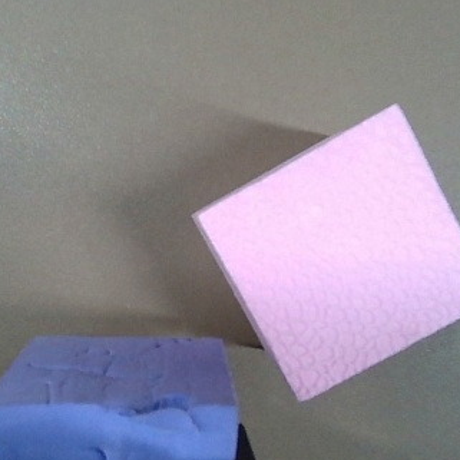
the pink block width estimate - 6.0cm
